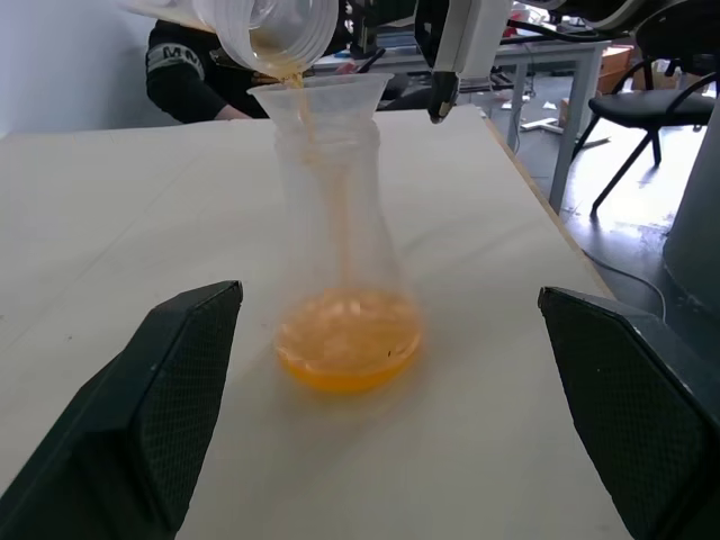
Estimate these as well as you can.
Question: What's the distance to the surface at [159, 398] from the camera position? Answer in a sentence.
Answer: It's roughly 62 mm from the lens.

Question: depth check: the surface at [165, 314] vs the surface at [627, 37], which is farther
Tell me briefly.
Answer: Probably the surface at [627, 37].

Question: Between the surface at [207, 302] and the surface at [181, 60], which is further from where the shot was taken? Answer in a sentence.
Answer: The farther one is the surface at [181, 60].

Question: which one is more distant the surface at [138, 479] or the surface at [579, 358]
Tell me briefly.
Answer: The surface at [579, 358], by depth.

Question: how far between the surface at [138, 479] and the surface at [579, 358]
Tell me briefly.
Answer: 78 mm

